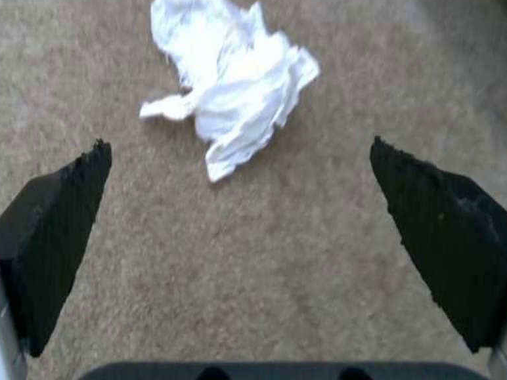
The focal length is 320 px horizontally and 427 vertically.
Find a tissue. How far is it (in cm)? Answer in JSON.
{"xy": [243, 76], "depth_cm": 19.0}
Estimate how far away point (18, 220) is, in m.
0.077
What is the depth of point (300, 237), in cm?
18.8
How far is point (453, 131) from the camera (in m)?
0.261
